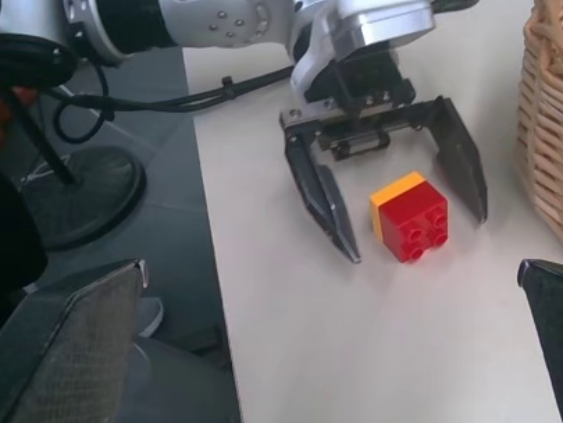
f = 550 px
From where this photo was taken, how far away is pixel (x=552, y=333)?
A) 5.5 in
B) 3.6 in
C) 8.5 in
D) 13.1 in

B)

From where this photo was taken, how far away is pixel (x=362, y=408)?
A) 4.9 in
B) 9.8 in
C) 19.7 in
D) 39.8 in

B)

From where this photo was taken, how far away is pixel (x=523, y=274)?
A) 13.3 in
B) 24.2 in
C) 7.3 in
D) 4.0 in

D)

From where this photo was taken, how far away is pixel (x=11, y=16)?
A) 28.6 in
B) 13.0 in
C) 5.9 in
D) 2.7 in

B)

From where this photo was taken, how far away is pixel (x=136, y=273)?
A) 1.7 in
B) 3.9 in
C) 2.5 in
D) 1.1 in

B)

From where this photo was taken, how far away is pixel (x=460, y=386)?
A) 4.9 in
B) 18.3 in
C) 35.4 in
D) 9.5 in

D)

